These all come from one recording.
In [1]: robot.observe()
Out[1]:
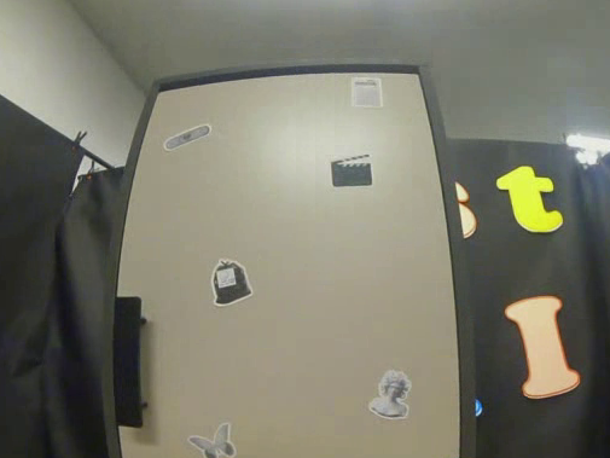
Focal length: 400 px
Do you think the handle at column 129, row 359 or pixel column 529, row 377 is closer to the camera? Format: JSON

{"estimate": "handle at column 129, row 359"}

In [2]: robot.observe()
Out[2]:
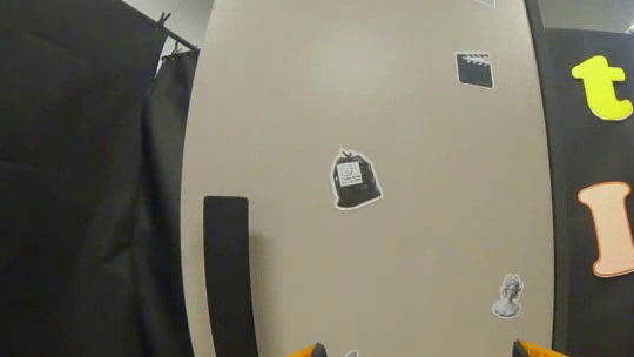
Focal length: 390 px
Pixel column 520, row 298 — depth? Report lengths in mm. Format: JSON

{"estimate_mm": 291}

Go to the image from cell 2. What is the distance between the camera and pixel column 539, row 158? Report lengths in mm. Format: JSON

{"estimate_mm": 317}

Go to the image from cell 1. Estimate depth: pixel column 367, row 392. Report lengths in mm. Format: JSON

{"estimate_mm": 341}

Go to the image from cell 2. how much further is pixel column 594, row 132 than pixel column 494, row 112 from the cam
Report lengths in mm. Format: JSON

{"estimate_mm": 519}

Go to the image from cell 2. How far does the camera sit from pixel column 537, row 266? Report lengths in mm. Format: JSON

{"estimate_mm": 298}

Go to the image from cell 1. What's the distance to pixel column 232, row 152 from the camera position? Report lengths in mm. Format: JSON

{"estimate_mm": 473}

